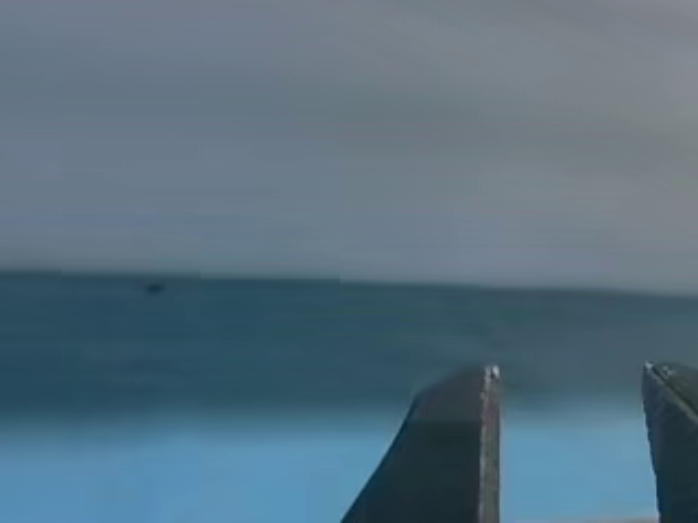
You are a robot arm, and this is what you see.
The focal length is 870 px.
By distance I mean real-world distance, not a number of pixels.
How far off is pixel column 470, row 469 from pixel column 583, row 62? Roughly is fine.
approx. 49cm
How far off is pixel column 389, row 465 from pixel column 118, row 521? Roughly is fine.
approx. 28cm
How far off is pixel column 664, row 484 from pixel column 437, row 502? Roughly is fine.
approx. 3cm
If I'm looking through this camera, how far away is pixel column 583, row 62? Roughly is fine.
approx. 53cm
Let me know the depth of pixel column 389, row 465. Roughly is fine.
approx. 8cm
depth from camera for pixel column 258, row 465
Roughly is fine.
approx. 38cm
Check whether pixel column 437, row 502 lies at a greater depth than pixel column 118, row 521.
no
How far from the camera would you say pixel column 470, row 469 is? Roughly is fine.
approx. 7cm
